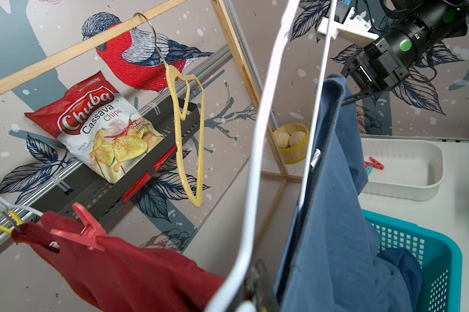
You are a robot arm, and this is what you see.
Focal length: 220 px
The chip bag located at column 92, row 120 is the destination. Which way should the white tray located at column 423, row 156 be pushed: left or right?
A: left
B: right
A
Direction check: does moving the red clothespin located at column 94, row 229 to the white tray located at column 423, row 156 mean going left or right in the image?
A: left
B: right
B
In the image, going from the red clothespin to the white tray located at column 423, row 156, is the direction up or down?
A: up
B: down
A
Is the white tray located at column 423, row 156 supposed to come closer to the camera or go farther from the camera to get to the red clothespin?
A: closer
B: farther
A
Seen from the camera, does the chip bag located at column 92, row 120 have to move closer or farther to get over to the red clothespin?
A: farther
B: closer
B
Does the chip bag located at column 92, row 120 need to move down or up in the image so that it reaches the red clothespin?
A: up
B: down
B
